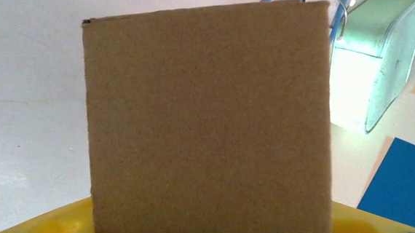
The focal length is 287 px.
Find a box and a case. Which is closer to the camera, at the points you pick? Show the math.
Box: pixel (208, 142), depth ≈ 5.6 cm
Case: pixel (383, 54), depth ≈ 48.2 cm
Comparison: 5.6 < 48.2
Answer: box
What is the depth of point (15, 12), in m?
0.181
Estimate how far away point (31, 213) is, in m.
0.239
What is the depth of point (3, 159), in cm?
20.8
